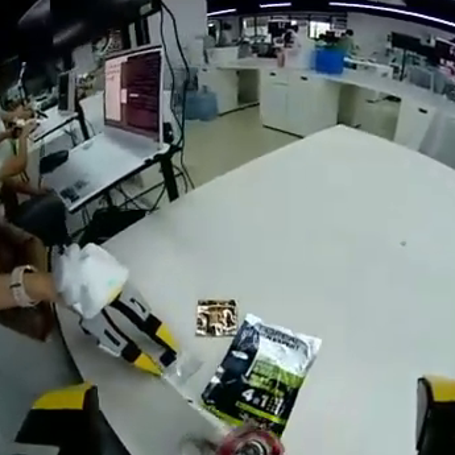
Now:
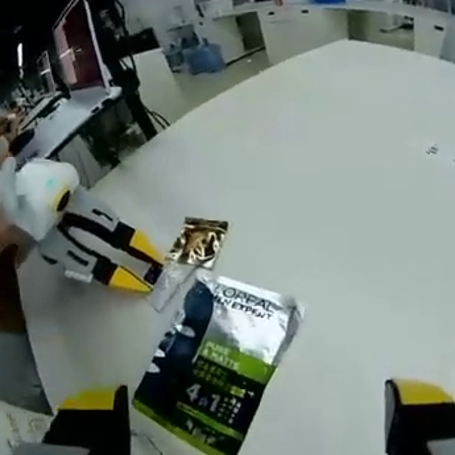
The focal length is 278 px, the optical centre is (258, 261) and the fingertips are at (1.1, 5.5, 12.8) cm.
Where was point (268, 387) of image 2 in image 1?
[300, 392]
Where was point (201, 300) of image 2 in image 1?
[248, 335]
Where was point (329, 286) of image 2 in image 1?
[333, 333]
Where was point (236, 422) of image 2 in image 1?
[280, 413]
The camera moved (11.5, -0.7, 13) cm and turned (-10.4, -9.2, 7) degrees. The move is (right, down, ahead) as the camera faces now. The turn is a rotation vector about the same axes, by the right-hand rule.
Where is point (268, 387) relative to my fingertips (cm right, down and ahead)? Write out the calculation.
Match in image 1: (300, 392)
Lens distortion: too large to triangulate
Depth ≈ 20.9 cm
Right of the camera ≈ 0.8 cm
Down from the camera ≈ 10.2 cm
Offset = (right, down, depth) - fingertips = (0.8, 10.2, 20.9) - (1.1, 5.5, 12.8) = (-0.3, 4.7, 8.1) cm
Between the fingers? no
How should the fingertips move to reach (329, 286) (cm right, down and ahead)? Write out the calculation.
Match in image 1: (333, 333)
Lens distortion: too large to triangulate
Depth ≈ 24.6 cm
Right of the camera = (x - centre x) × depth / focal length = (329 - 258) × 24.6 / 278 = 6.3 cm
Down from the camera = (y - centre y) × depth / focal length = (286 - 261) × 24.6 / 278 = 2.2 cm
Offset = (right, down, depth) - fingertips = (6.3, 2.2, 24.6) - (1.1, 5.5, 12.8) = (5.2, -3.3, 11.8) cm
Between the fingers? no
